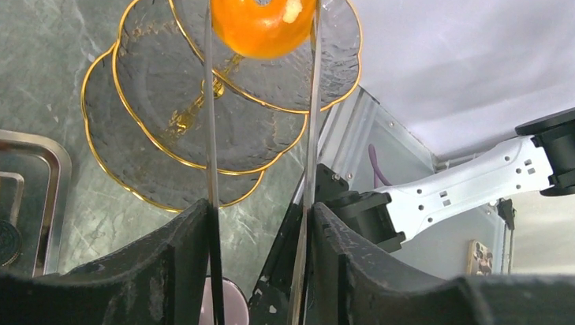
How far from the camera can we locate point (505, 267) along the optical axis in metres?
0.765

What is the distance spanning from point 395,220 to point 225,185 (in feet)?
0.703

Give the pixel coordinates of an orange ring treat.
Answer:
[249,26]

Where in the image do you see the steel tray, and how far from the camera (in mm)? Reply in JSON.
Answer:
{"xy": [53, 153], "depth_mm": 346}

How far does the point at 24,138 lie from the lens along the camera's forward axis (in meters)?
0.335

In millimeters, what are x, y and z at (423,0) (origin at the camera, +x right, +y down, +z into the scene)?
(189, -227, 483)

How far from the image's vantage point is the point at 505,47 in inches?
19.58

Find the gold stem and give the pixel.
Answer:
(193, 112)

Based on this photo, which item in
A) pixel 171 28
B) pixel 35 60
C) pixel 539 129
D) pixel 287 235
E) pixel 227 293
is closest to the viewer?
pixel 171 28

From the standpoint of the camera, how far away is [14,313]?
0.038 meters

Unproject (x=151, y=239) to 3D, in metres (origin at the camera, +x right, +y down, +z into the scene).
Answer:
(-0.040, 0.022, 0.097)

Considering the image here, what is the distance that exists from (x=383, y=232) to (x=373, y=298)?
0.346 meters

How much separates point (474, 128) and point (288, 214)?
40.1 cm

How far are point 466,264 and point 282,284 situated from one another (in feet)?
1.424

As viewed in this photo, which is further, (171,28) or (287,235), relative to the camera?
(287,235)

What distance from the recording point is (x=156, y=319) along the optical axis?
0.247 feet

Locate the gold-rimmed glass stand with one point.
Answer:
(147, 62)

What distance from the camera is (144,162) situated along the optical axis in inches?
15.79

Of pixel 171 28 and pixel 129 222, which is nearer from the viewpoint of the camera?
pixel 171 28

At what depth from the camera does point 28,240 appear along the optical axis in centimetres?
32.4

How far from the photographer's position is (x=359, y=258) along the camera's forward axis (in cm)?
8.6
